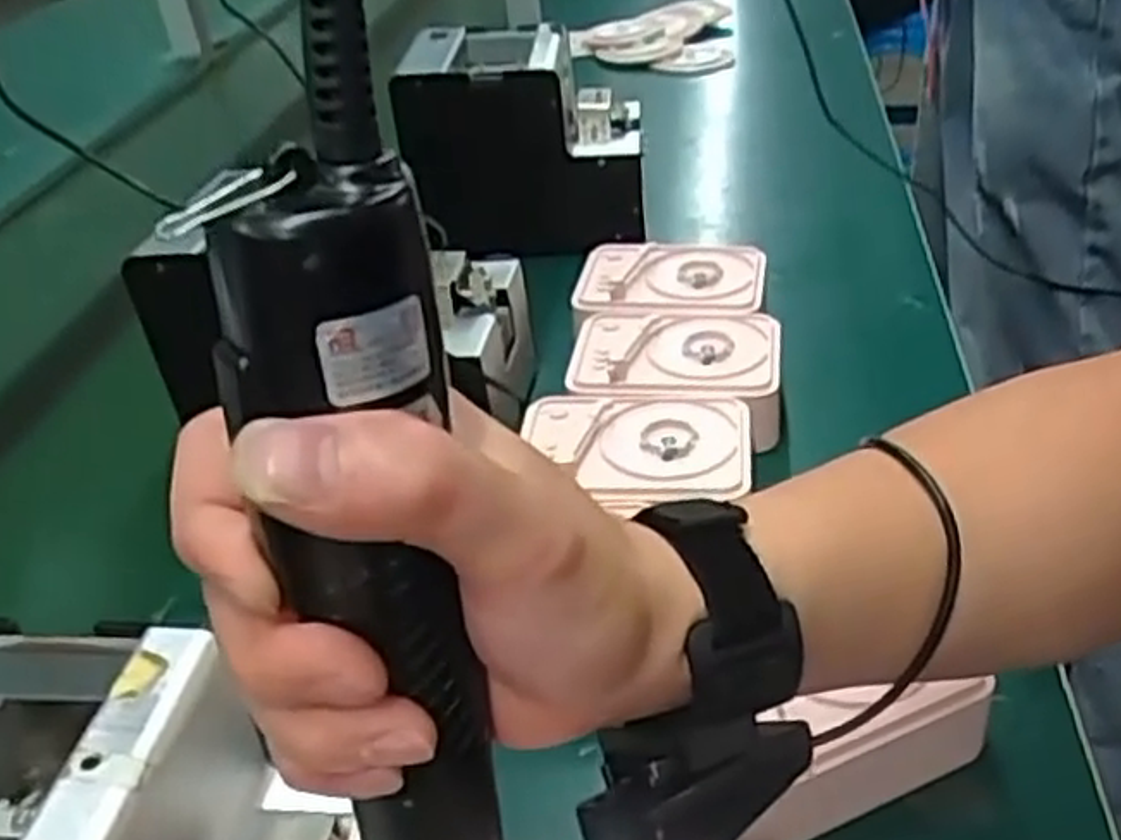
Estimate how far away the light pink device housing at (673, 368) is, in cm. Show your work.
Edge pixels: (580, 325), (782, 390)
True size ≈ 13.2 cm
Size in pixels = √((782 − 580)² + (390 − 325)²) = 212 px
Focal length ≈ 1110 px
Distance = focal length × true size / size in pixels = 1110 × 13.2 / 212 = 69.1 cm
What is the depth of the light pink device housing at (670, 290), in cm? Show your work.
Edge pixels: (575, 286), (766, 273)
True size ≈ 13.1 cm
Size in pixels = √((766 − 575)² + (286 − 273)²) = 191 px
Distance = focal length × true size / size in pixels = 1110 × 13.1 / 191 = 76.1 cm
